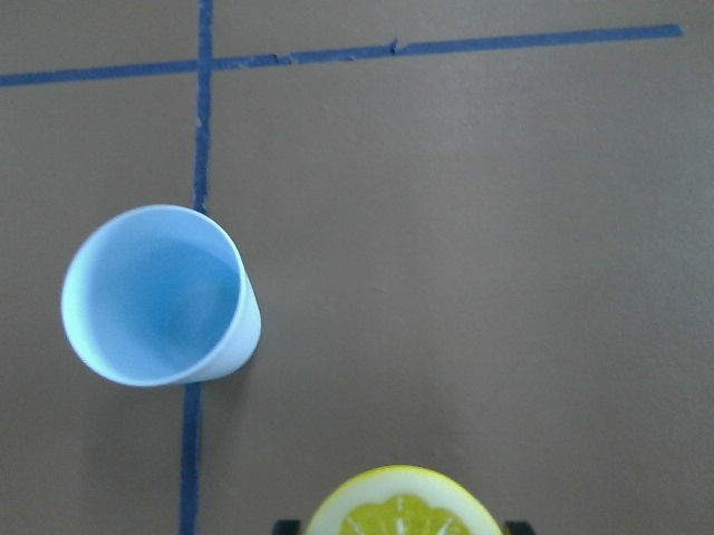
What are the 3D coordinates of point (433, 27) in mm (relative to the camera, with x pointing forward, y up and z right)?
(351, 163, 51)

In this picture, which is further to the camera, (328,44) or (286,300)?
(328,44)

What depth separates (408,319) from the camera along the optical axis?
0.294 metres

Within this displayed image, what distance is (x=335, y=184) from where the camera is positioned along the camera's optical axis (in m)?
0.320

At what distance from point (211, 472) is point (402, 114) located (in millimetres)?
240

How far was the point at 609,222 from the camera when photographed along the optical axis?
12.11 inches

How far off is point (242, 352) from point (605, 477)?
0.653 feet

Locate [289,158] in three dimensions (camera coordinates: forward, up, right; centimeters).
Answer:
(32.6, 6.8, -4.3)

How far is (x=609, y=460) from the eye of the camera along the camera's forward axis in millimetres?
269

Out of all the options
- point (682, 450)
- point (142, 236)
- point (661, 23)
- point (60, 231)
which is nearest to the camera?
point (142, 236)

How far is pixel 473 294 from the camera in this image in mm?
297

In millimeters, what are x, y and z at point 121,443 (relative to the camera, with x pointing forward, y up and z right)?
(278, -96, -128)

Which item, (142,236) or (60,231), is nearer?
(142,236)

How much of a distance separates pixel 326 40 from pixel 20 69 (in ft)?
0.690

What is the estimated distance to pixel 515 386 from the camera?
28.2 centimetres

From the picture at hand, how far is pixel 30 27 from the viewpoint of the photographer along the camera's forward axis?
0.362 metres

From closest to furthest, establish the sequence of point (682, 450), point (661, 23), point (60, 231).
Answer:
point (682, 450) < point (60, 231) < point (661, 23)

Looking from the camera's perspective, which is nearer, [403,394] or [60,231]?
[403,394]

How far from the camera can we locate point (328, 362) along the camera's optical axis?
0.946 feet

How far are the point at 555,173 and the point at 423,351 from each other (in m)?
0.138

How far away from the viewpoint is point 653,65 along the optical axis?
338 millimetres

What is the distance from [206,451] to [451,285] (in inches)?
6.40

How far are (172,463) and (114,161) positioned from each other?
7.45 inches
